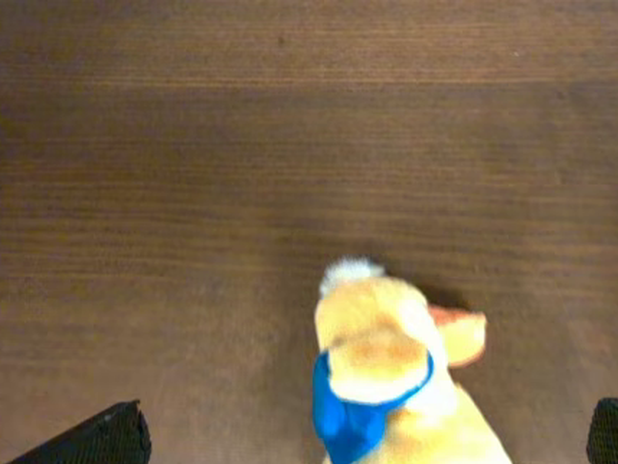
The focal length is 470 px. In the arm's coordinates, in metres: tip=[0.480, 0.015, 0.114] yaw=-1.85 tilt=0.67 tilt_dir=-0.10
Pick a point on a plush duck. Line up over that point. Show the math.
Plush duck: pixel (417, 463)
Going straight down, the gripper lands at: (392, 402)
Gap right in the picture ≈ 0.007 m
Gap up in the picture ≈ -0.020 m
Picture right, in the arm's axes = (cos(yaw), sin(yaw)) = (cos(-1.85), sin(-1.85)) = (-0.276, -0.961)
Picture up, in the arm's axes = (-sin(yaw), cos(yaw)) = (0.961, -0.276)
Move = gap right × picture right + gap up × picture up = 0.007 × (-0.276, -0.961) + (-0.020) × (0.961, -0.276) = (-0.021, -0.001) m
New position = tip + move = (0.480, 0.015) + (-0.021, -0.001) = (0.459, 0.014) m
Length of the move = √((-0.021)² + (-0.001)²) = 0.021 m
Lined up before the move (within 0.02 m)? 0.021 ≥ 0.02, so no
